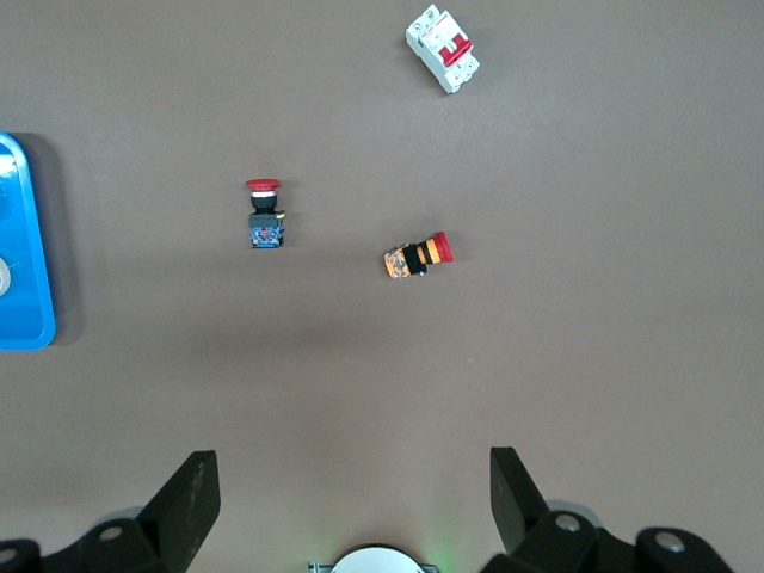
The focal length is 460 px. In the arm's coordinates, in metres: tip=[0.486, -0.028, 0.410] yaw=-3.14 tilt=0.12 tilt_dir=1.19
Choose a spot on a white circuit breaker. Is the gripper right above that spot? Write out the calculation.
White circuit breaker: pixel (436, 36)
Spot straight below the gripper: (386, 263)
Offset right in the image ≈ 0.052 m
Offset up in the image ≈ 0.233 m
Image right, in the arm's axes = (cos(yaw), sin(yaw)) = (cos(-3.14), sin(-3.14)) = (-1.000, -0.002)
Image up, in the arm's axes = (-sin(yaw), cos(yaw)) = (0.002, -1.000)
Move = offset right × image right + offset up × image up = 0.052 × (-1.000, -0.002) + 0.233 × (0.002, -1.000) = (-0.052, -0.233) m
New position = tip + move = (0.486, -0.028) + (-0.052, -0.233) = (0.434, -0.261) m
Distance to move = √((-0.052)² + (-0.233)²) = 0.239 m
Lined up (within 0.02 m)? 0.239 ≥ 0.02, so no
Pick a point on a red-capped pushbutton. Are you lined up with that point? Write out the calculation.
Red-capped pushbutton: pixel (256, 184)
Spot straight below the gripper: (386, 263)
Offset right in the image ≈ -0.147 m
Offset up in the image ≈ 0.093 m
Image right, in the arm's axes = (cos(yaw), sin(yaw)) = (cos(-3.14), sin(-3.14)) = (-1.000, -0.002)
Image up, in the arm's axes = (-sin(yaw), cos(yaw)) = (0.002, -1.000)
Move = offset right × image right + offset up × image up = -0.147 × (-1.000, -0.002) + 0.093 × (0.002, -1.000) = (0.147, -0.093) m
New position = tip + move = (0.486, -0.028) + (0.147, -0.093) = (0.633, -0.121) m
Distance to move = √(0.147² + (-0.093)²) = 0.174 m
Lined up (within 0.02 m)? 0.174 ≥ 0.02, so no
